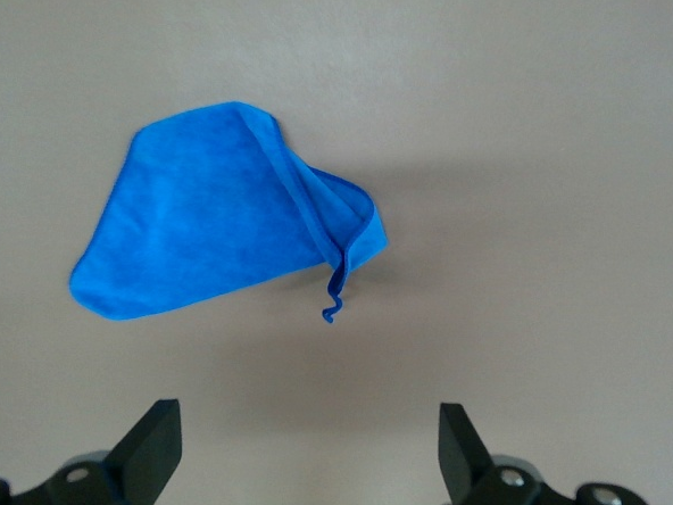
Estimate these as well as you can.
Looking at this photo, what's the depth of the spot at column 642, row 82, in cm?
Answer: 40.3 cm.
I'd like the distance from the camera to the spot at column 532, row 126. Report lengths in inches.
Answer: 16.3 in.
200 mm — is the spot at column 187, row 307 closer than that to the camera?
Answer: No.
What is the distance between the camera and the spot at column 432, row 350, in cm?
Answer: 48.3 cm.
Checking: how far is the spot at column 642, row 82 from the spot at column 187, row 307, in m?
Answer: 0.498 m.
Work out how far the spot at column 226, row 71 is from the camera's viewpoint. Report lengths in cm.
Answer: 39.8 cm.
